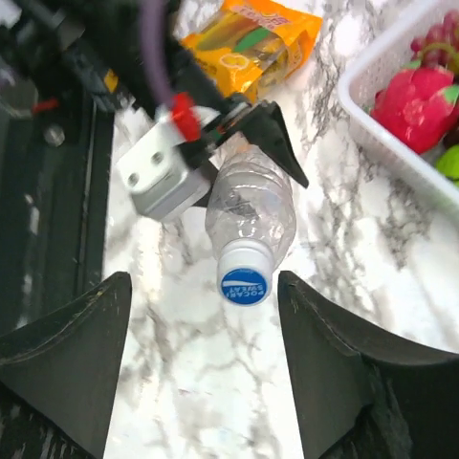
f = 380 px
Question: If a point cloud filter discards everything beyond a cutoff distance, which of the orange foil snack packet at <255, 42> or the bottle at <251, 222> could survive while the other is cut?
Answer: the bottle

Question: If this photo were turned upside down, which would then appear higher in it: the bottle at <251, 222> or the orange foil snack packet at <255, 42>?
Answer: the bottle

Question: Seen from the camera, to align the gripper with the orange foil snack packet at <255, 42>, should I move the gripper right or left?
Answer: right

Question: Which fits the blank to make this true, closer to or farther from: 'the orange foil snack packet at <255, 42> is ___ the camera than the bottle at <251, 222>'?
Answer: farther from

